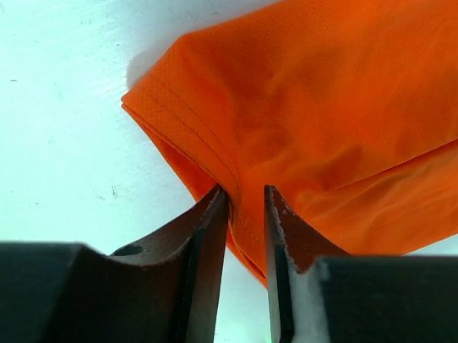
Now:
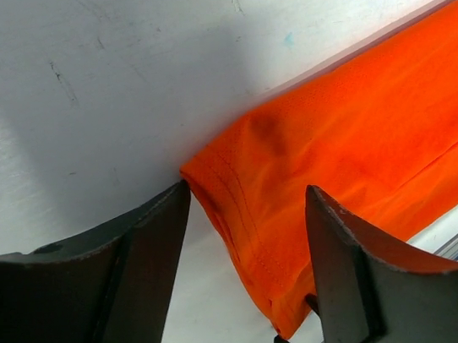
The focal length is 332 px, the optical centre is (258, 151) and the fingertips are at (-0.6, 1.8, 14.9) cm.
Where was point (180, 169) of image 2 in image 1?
[122, 102]
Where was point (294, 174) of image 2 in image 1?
[260, 118]
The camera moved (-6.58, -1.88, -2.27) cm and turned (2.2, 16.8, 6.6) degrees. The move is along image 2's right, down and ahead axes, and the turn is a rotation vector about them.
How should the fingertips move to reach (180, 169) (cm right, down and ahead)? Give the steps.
Same point in image 1: (122, 102)
Lens distortion: small
Without the rotation = (122, 102) rotated by (-2.2, -16.8, -6.6) degrees = (-16, 132)
Parallax in x = -16 - 180 = -196 px
Pixels from centre = -16 - 258 = -274 px
Depth = (focal length · move right - pixels from centre · move ahead) / parallax = (332 · (-6.58) - (-274) · (-2.27)) / (-196) = (-2184.56 - 621.98) / (-196) = -2806.54 / (-196) = 14.3 cm
Right of the camera = (x - centre x) · depth / focal length = (180 - 258) · 14.3 / 332 = -3.4 cm
Down from the camera = (y - centre y) · depth / focal length = (169 - 151) · 14.3 / 332 = 0.8 cm
From the fingertips = (right, down, depth) - fingertips = (-3.4, 0.8, 14.3) - (-0.6, 1.8, 14.9) = (-2.8, -1.0, -0.6) cm
Between the fingers? maybe
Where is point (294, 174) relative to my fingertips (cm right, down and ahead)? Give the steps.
Same point in image 1: (260, 118)
Lens distortion: small
Without the rotation = (260, 118) rotated by (-2.2, -16.8, -6.6) degrees = (157, 136)
Parallax in x = 157 - 294 = -137 px
Pixels from centre = 157 - 258 = -101 px
Depth = (focal length · move right - pixels from centre · move ahead) / parallax = (332 · (-6.58) - (-101) · (-2.27)) / (-137) = (-2184.56 - 229.27) / (-137) = -2413.83 / (-137) = 17.6 cm
Right of the camera = (x - centre x) · depth / focal length = (294 - 258) · 17.6 / 332 = 1.9 cm
Down from the camera = (y - centre y) · depth / focal length = (174 - 151) · 17.6 / 332 = 1.2 cm
From the fingertips = (right, down, depth) - fingertips = (1.9, 1.2, 17.6) - (-0.6, 1.8, 14.9) = (2.5, -0.6, 2.7) cm
Between the fingers? no
